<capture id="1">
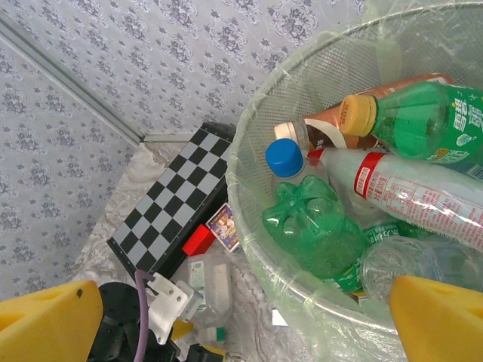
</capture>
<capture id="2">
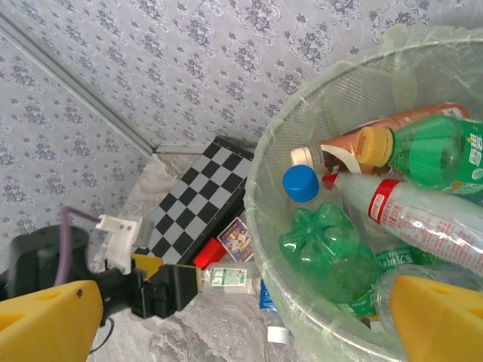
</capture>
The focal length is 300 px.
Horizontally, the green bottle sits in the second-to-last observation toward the right.
